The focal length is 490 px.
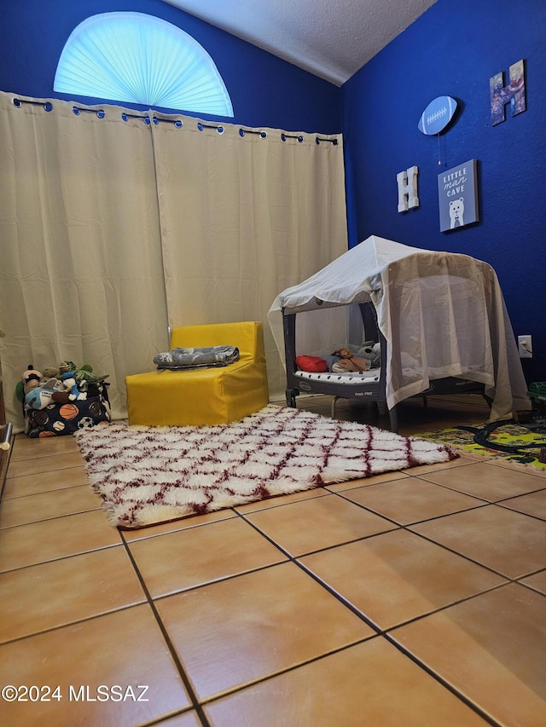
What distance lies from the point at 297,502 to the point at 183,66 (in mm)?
3733

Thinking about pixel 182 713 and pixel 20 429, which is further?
pixel 20 429

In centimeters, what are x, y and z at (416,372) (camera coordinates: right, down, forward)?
(70, 4, 238)

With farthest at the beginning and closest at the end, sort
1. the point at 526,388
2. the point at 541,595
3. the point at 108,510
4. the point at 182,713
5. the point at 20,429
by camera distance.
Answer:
1. the point at 20,429
2. the point at 526,388
3. the point at 108,510
4. the point at 541,595
5. the point at 182,713

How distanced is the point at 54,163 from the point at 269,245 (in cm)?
166

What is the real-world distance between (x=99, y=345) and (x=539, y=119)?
3074 mm

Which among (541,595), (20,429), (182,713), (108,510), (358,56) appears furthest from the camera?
(358,56)

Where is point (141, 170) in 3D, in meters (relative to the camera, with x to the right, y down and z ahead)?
(-0.98, -1.44, 3.65)

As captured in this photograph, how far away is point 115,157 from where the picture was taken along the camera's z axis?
356cm

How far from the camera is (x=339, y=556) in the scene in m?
1.16

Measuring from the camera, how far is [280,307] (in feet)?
10.8

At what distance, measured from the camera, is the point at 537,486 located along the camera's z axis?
157 centimetres

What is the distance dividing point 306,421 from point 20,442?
170 centimetres

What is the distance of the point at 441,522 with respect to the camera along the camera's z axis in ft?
4.33

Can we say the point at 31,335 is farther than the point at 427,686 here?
Yes

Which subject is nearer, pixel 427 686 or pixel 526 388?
pixel 427 686

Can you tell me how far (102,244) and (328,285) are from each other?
1.74 metres

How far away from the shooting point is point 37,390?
9.83 ft

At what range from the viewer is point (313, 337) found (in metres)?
3.37

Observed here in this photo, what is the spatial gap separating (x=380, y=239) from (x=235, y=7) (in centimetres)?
220

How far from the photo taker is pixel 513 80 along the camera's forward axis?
2.75 metres

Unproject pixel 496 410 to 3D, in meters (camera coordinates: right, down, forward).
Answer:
(1.16, 0.24, 2.55)

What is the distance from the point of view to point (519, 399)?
99.8 inches
